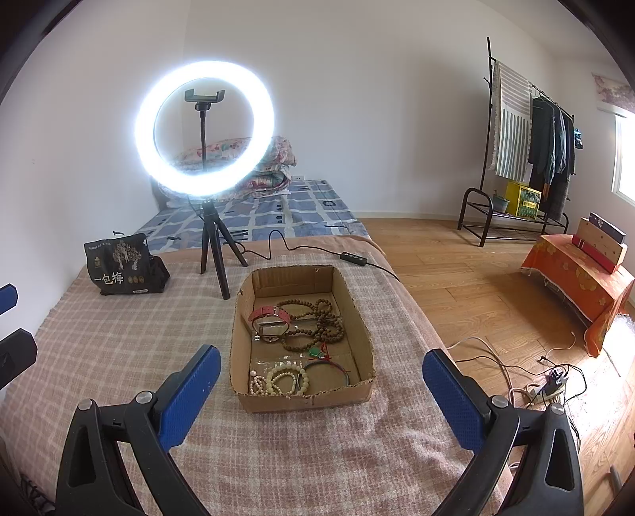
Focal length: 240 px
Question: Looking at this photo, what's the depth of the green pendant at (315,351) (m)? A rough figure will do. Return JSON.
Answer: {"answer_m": 0.36}

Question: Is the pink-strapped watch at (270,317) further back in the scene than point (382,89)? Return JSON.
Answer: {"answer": false}

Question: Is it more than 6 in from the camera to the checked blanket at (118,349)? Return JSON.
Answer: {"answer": true}

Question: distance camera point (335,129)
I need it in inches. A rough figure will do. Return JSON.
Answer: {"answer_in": 58}

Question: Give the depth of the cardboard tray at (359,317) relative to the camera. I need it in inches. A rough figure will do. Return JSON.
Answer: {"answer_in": 13}

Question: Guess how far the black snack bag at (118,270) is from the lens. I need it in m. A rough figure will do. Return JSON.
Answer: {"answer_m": 0.44}

